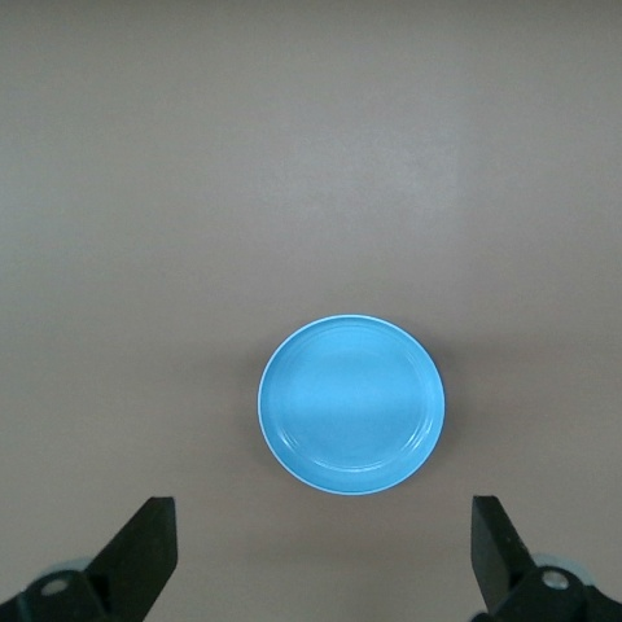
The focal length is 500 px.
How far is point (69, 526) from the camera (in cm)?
58.5
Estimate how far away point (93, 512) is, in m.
0.582
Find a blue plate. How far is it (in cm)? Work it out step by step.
Position in the image: (350, 398)
Edges: (258, 404), (443, 404)
Size in the image = 443 - 258 = 185 px
True size: about 19.7 cm
Distance = focal length * true size / size in the image = 500 * 19.7 / 185 = 53.2 cm
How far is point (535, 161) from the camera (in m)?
0.517
